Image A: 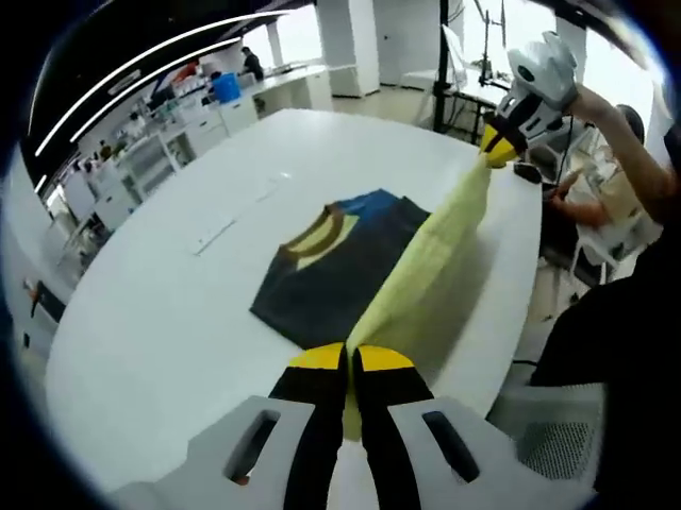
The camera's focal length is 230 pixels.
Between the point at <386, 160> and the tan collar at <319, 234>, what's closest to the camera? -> tan collar at <319, 234>
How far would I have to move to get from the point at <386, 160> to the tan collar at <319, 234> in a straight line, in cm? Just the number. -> 28.1
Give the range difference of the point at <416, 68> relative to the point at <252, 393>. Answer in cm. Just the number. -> 297.0
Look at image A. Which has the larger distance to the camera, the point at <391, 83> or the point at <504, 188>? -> point at <391, 83>
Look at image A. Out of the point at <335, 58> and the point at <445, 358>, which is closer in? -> point at <445, 358>
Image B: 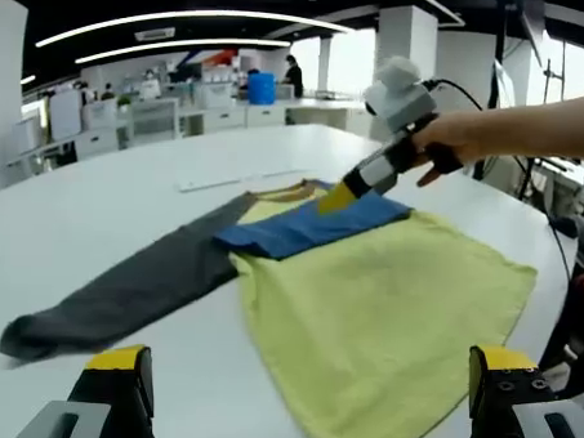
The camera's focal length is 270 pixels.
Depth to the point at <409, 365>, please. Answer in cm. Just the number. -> 18.2
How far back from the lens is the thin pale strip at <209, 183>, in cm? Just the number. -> 53.9
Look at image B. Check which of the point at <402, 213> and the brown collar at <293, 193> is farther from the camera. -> brown collar at <293, 193>
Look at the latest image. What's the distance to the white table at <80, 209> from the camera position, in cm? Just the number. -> 44.6
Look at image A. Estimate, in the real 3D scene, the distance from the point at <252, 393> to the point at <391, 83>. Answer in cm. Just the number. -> 518.6
